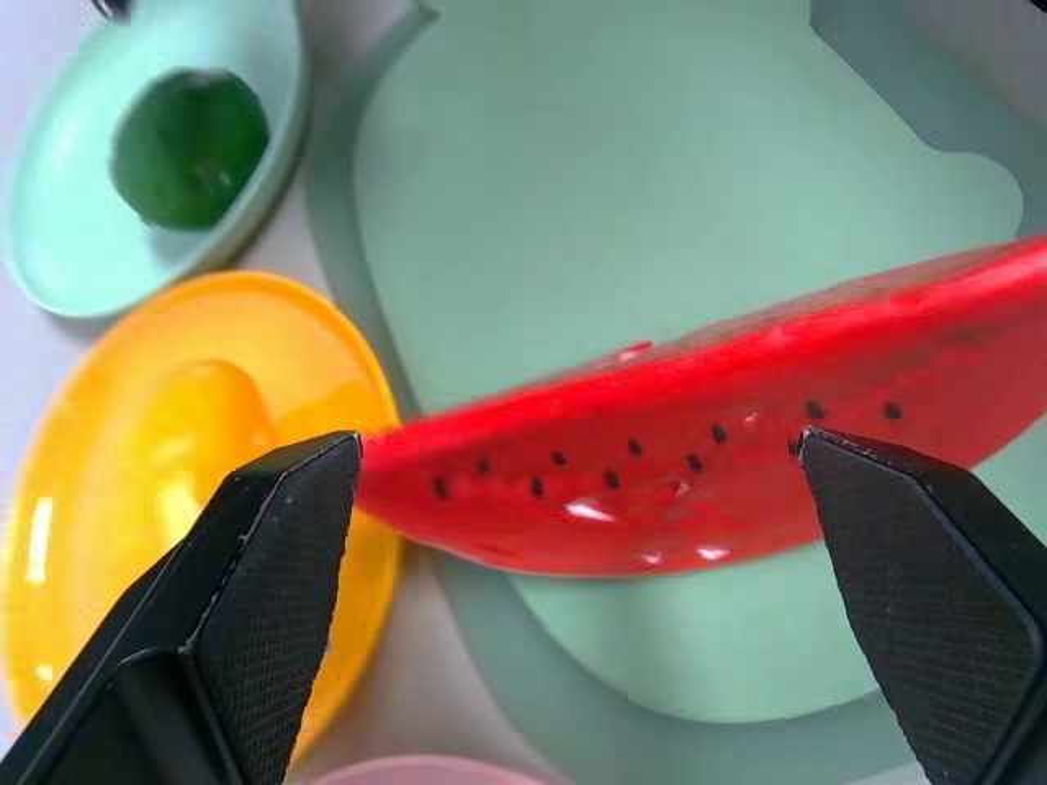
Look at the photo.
**From this vantage point, how far off is the small green round fruit? Round it.**
0.26 meters

**Am I right that the small green round fruit is wider than 0.1 meters? Answer yes or no.**
no

**Could you estimate how far the mint green plate is from the camera? Round it.**
0.30 meters

